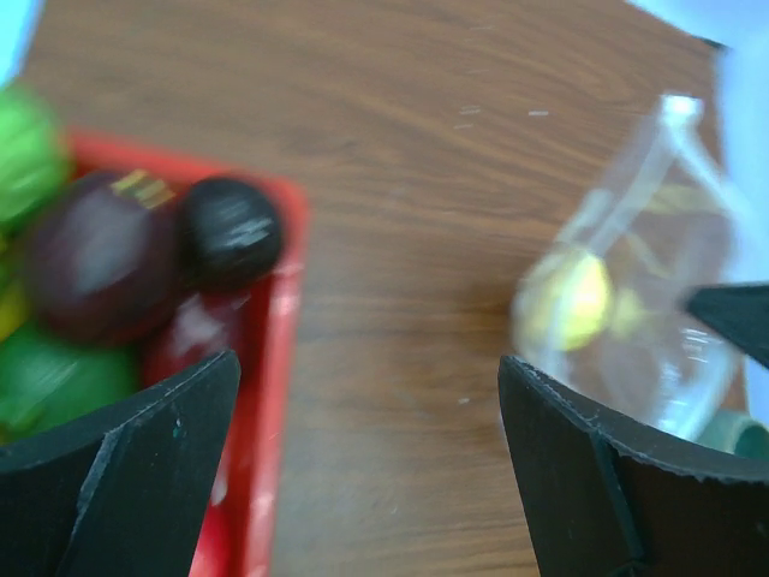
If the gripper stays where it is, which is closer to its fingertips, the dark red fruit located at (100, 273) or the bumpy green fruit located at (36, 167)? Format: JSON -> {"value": "dark red fruit"}
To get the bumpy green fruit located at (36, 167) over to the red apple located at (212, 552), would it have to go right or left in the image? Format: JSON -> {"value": "right"}
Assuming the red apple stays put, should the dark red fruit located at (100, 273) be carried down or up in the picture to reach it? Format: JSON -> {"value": "down"}
